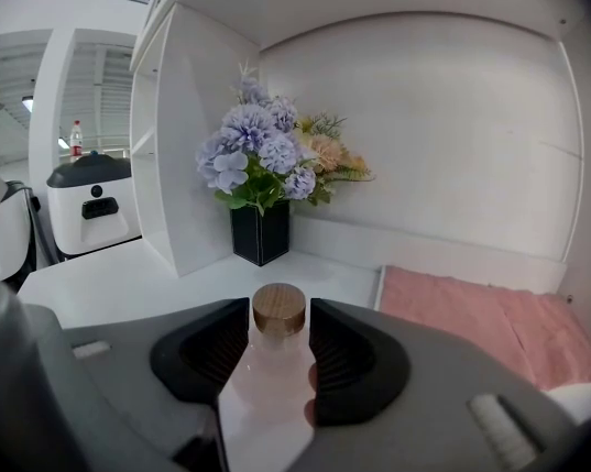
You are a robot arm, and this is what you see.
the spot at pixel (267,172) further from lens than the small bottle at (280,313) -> yep
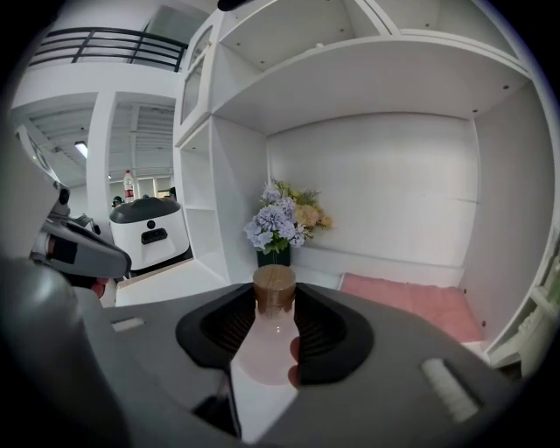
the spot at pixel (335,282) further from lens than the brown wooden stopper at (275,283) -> yep
